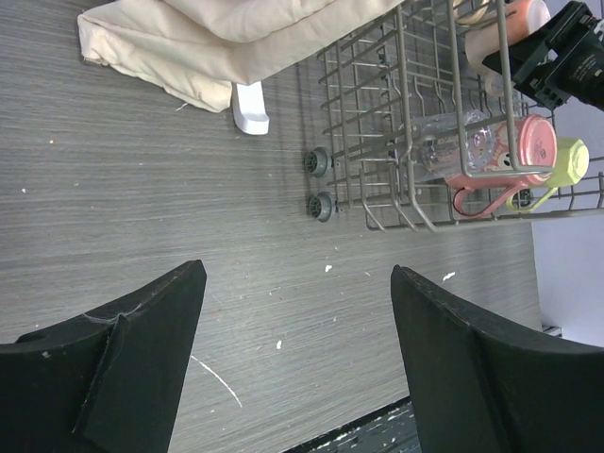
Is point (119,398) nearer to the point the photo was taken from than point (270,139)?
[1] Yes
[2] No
1
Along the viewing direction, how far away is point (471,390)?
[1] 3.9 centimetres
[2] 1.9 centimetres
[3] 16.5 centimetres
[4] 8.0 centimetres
4
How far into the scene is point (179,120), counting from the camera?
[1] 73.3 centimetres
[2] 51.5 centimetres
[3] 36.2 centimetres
3
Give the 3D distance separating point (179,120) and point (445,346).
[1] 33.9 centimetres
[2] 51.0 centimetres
1
